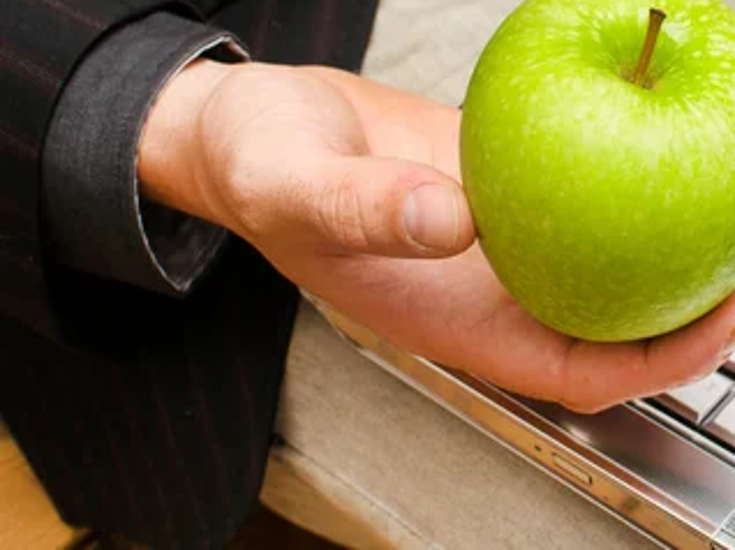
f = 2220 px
- Please report the distance between the lens and the shirt cuff at (112, 160).
A) 365 millimetres
B) 233 millimetres
C) 571 millimetres
- C) 571 millimetres
- What is the direct line distance between the green apple at (625, 153) and the shirt cuff at (112, 160)?
A) 105 millimetres
B) 160 millimetres
- B) 160 millimetres
- distance camera the green apple at (625, 153)
A) 280 millimetres
B) 485 millimetres
- B) 485 millimetres
